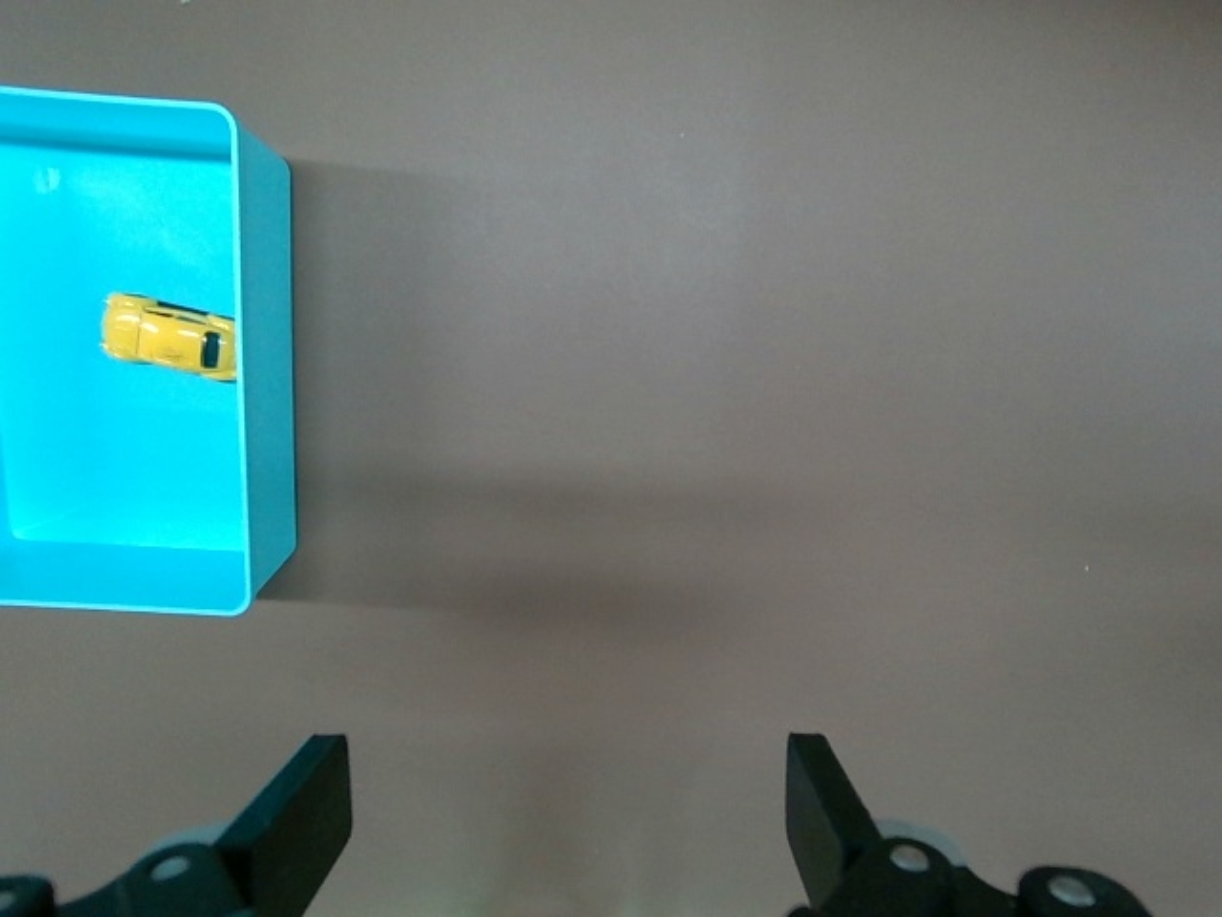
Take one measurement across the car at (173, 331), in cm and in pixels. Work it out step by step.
True size ≈ 4.2 cm
Edge pixels: (166, 367), (178, 308)
Apparent size = √((178 − 166)² + (367 − 308)²) = 60 px
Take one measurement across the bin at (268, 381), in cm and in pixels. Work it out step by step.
True size ≈ 31.4 cm
Edge pixels: (148, 98), (148, 612)
Apparent size = 612 − 98 = 514 px
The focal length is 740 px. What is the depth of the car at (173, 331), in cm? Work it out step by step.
Distance = focal length × true size ÷ apparent size = 740 × 4.2 ÷ 60 = 51.8 cm
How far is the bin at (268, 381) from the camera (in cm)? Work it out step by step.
Distance = focal length × true size ÷ apparent size = 740 × 31.4 ÷ 514 = 45.2 cm
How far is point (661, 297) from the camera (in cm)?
54.0
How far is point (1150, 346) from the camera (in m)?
0.557
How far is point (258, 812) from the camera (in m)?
0.119
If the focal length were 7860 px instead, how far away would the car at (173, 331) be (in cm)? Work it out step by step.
Distance = focal length × true size ÷ apparent size = 7860 × 4.2 ÷ 60 = 550.2 cm
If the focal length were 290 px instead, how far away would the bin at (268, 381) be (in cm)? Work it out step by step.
Distance = focal length × true size ÷ apparent size = 290 × 31.4 ÷ 514 = 17.7 cm
